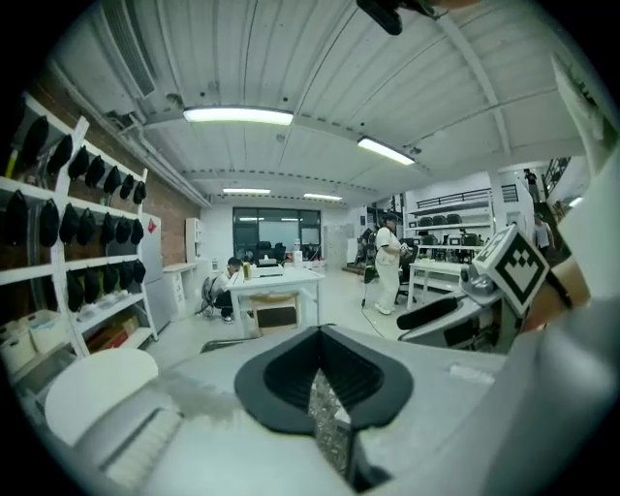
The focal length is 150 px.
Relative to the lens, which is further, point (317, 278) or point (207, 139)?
point (207, 139)

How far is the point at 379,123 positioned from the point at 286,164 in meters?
2.018

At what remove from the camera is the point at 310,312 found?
2202 mm

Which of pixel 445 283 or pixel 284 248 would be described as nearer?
pixel 445 283

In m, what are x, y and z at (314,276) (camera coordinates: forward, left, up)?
(1.286, 0.000, -0.205)

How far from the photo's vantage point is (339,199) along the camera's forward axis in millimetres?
4380

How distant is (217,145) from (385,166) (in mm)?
3386

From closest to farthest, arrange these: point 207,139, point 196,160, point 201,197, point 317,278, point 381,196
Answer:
point 317,278 → point 207,139 → point 196,160 → point 201,197 → point 381,196

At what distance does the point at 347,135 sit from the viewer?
1.823m

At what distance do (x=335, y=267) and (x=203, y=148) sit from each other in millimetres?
5145

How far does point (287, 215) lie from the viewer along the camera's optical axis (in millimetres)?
4773

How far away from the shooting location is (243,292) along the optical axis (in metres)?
0.997

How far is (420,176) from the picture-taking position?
300.1cm

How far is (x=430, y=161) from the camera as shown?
231.0 cm

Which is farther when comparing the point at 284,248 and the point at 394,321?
the point at 284,248

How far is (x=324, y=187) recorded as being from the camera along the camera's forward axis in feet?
12.511

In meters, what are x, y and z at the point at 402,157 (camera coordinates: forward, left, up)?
(1.921, -1.442, 1.581)

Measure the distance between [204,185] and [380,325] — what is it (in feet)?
16.627

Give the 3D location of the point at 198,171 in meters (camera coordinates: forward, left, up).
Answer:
(2.622, 2.724, 1.922)

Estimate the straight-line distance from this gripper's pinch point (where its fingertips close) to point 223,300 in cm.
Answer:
222.0

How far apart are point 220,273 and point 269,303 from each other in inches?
50.15

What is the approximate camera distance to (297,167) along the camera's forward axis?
3.029 metres

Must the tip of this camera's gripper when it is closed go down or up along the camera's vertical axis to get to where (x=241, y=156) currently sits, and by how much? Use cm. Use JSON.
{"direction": "up", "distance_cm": 199.4}

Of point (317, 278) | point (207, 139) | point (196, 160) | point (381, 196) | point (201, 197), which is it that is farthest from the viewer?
point (381, 196)

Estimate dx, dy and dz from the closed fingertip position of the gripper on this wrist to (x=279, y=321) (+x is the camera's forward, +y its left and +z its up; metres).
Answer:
(1.060, 0.307, -0.527)

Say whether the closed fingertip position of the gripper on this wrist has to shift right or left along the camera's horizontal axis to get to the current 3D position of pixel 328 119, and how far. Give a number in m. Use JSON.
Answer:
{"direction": "right", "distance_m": 0.198}

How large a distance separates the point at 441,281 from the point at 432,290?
0.277 m
